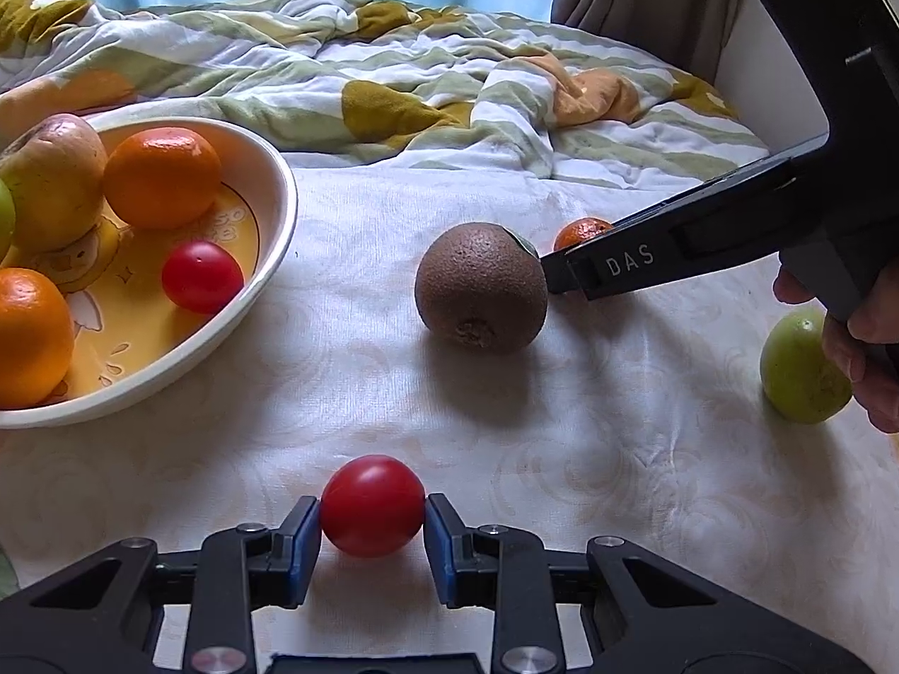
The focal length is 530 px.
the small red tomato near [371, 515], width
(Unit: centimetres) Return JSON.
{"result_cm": 2.8}
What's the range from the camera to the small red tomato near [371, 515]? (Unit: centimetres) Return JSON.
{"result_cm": 13.6}
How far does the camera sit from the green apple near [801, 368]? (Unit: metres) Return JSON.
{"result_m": 0.173}
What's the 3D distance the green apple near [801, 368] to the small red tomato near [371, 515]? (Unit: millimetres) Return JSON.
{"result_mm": 194}
